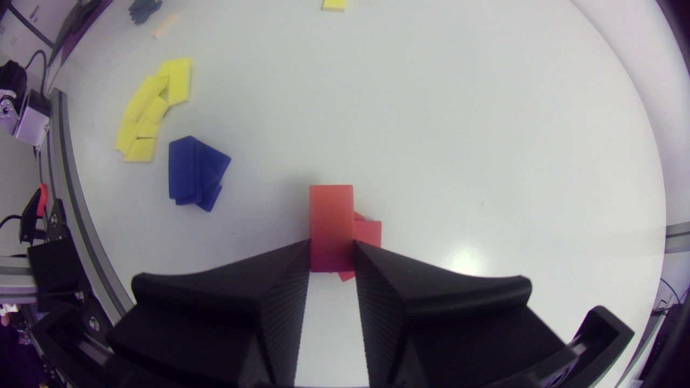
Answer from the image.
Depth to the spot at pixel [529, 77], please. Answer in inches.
Around 7.0 inches.
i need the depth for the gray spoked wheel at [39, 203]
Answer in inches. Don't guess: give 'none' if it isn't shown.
none
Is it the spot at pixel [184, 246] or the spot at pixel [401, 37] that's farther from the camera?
The spot at pixel [401, 37].
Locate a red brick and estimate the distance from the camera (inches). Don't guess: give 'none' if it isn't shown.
[330, 226], 5.3 inches
